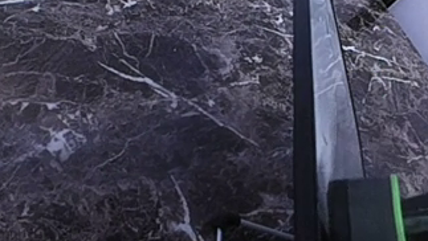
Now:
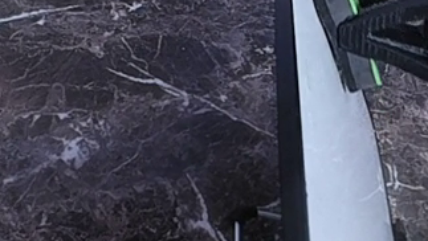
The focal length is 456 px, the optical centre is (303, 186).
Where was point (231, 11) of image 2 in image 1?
[223, 17]
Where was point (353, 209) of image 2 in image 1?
hidden
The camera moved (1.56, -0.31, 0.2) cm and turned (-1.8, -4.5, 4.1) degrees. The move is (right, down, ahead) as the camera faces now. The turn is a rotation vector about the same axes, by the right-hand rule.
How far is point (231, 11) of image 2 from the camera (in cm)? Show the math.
In image 1: (223, 17)
Lens distortion: too large to triangulate
Depth by eye: about 50.4 cm
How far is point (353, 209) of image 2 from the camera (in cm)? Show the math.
In image 1: hidden, so can't triangulate
Depth by eye: about 17.3 cm
